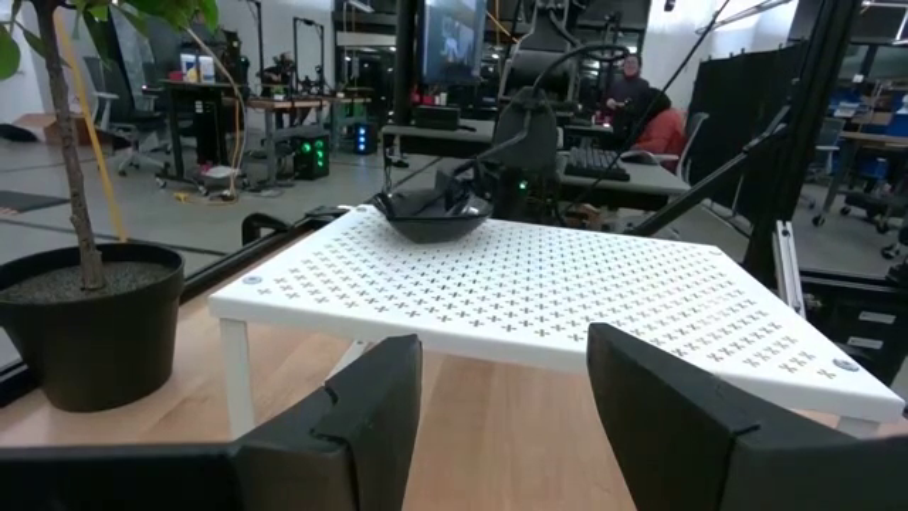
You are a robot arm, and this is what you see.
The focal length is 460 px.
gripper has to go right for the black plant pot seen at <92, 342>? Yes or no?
No.

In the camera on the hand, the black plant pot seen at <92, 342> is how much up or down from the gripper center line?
106 millimetres down.

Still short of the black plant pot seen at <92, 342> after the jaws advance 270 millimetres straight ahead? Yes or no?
No.

